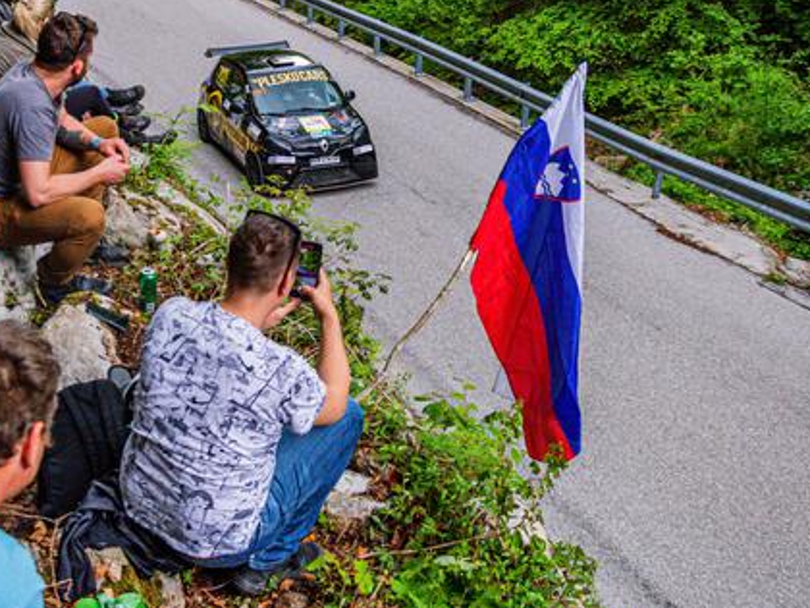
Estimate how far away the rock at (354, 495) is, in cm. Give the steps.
Edge pixels: (369, 478), (341, 520)
Actual span ~ 28.4 cm
Span in the image = sqrt((369 - 341)**2 + (520 - 478)**2) = 50 px
Focal length ~ 920 px
Depth = focal length * actual span / span in the image = 920 * 28.4 / 50 = 522.6 cm
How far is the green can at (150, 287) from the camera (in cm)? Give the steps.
Edge pixels: (149, 266), (149, 314)
Actual span ~ 33.4 cm
Span in the image = 314 - 266 = 48 px
Depth = focal length * actual span / span in the image = 920 * 33.4 / 48 = 640.2 cm
